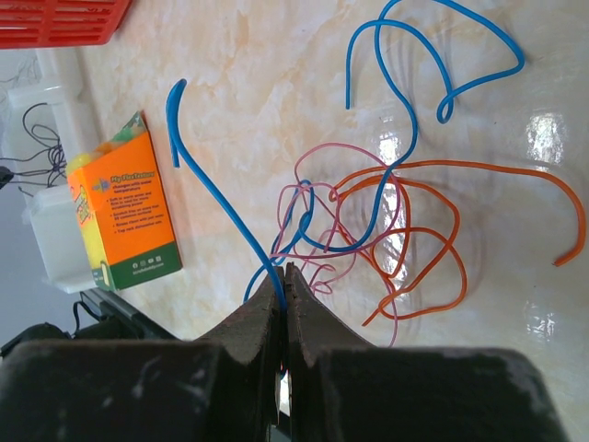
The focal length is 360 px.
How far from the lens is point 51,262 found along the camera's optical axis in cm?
54.4

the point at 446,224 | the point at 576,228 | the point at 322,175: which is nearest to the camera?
the point at 576,228

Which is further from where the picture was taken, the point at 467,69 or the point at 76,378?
the point at 467,69

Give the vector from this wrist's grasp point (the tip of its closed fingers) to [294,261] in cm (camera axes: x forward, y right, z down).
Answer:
(8.3, 0.4, 0.4)

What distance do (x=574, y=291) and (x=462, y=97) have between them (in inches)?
3.15

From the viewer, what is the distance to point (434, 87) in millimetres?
142

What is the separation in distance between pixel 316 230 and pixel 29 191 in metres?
0.524

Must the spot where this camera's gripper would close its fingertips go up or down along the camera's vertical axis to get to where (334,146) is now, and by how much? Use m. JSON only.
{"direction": "up", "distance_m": 0.060}

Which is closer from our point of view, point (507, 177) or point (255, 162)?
point (507, 177)

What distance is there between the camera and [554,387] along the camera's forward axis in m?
0.135

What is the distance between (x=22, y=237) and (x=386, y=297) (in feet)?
2.687

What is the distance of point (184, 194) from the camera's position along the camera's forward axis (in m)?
0.324

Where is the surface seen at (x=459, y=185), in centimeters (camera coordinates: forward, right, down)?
(14.4, 6.6, -1.5)

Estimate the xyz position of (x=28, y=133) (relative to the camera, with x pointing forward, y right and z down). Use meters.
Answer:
(0.508, -0.380, -0.130)

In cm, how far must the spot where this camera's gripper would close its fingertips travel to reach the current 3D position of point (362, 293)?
6.4

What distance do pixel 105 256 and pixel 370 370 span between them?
334 millimetres

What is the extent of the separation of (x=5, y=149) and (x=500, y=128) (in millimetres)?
666

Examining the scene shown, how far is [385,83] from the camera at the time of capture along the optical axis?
158mm

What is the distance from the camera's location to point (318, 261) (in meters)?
0.215

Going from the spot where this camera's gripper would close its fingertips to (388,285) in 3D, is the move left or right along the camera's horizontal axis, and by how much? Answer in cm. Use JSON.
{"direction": "right", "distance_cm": 5.1}

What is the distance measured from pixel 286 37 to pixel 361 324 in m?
0.162

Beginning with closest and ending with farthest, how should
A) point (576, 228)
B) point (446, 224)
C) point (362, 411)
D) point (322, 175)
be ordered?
point (362, 411) < point (576, 228) < point (446, 224) < point (322, 175)

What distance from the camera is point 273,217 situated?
23.7cm

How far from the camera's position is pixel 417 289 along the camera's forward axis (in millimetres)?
170

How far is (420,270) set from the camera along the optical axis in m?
0.166

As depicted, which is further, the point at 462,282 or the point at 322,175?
the point at 322,175

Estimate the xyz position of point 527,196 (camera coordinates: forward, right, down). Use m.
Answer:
(0.127, 0.083, -0.010)
